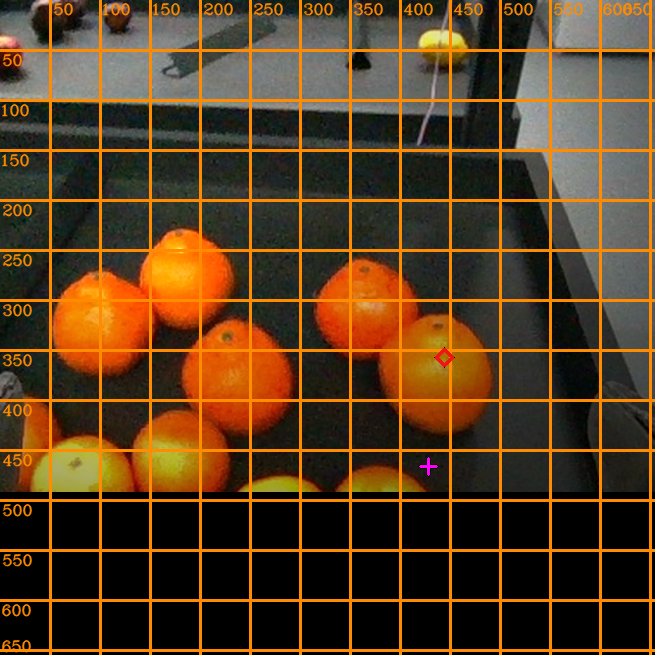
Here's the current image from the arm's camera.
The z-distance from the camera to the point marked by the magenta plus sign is 23.3 in.
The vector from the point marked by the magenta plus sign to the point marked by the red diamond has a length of 3.7 in.
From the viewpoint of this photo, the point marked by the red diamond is 23.2 in away.
